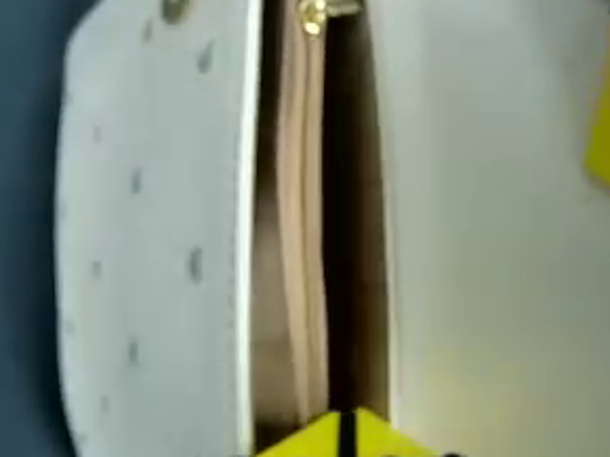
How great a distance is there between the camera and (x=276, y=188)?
11.4cm

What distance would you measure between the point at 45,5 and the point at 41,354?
156 millimetres

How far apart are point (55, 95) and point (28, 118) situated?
1.7 centimetres

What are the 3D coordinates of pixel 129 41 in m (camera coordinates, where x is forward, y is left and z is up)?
(0.129, 0.058, 0.061)

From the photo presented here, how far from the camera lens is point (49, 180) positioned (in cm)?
16.9

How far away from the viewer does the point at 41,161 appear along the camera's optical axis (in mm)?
166

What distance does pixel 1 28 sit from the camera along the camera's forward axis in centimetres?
14.9

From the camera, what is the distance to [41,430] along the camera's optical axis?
150 mm

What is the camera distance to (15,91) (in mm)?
157

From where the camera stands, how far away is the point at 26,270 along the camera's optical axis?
0.519 ft

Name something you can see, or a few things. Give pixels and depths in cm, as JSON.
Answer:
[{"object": "brown inner panel", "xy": [293, 249], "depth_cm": 11.5}]

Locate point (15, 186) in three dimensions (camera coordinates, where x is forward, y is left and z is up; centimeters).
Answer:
(15.7, 12.0, 1.8)

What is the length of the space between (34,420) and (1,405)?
17 mm

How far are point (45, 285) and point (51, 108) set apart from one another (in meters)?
0.08

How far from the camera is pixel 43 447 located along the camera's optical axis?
149 mm
